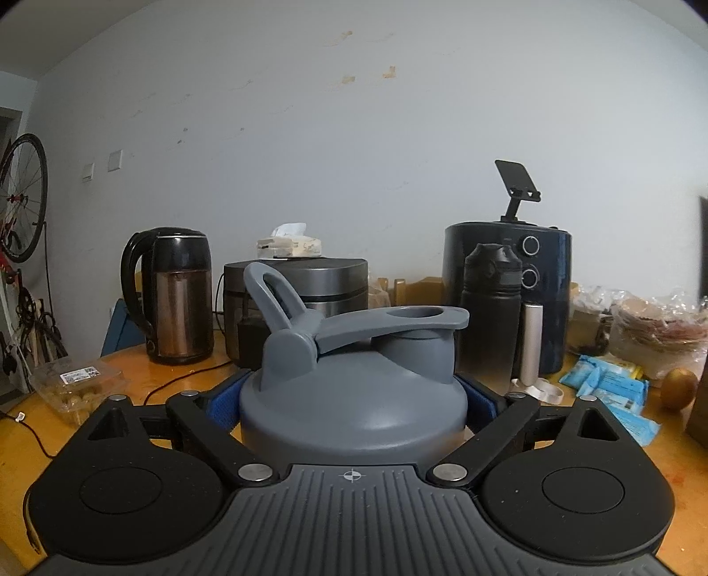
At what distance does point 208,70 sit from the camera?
989mm

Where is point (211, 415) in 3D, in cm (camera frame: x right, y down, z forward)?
(-4.8, 4.0, 10.1)

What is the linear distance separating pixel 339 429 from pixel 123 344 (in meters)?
1.219

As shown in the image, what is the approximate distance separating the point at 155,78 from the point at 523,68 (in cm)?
150.1

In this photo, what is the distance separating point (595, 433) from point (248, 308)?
431mm

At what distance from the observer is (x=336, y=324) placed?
115 mm

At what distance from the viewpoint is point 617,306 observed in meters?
0.537

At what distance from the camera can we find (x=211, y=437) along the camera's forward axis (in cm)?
7.4

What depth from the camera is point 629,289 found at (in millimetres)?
877

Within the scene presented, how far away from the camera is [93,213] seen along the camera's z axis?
1.158 metres

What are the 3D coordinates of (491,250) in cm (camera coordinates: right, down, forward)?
(15.8, -5.5, 34.8)

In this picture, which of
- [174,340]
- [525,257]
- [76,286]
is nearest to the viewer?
[525,257]

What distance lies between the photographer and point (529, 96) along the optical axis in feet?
2.766

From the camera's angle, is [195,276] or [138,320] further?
[195,276]

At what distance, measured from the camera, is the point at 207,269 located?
2.111 ft

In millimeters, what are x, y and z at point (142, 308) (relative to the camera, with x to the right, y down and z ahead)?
(-431, 20, 580)

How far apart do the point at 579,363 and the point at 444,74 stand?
0.950 meters

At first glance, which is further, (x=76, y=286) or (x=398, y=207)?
(x=76, y=286)

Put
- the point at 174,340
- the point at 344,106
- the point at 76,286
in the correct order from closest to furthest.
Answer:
the point at 174,340 → the point at 344,106 → the point at 76,286

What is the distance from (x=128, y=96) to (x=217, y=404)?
169.4cm

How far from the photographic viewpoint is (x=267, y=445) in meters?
0.097

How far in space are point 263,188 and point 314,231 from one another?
230mm

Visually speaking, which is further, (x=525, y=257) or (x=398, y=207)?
(x=398, y=207)
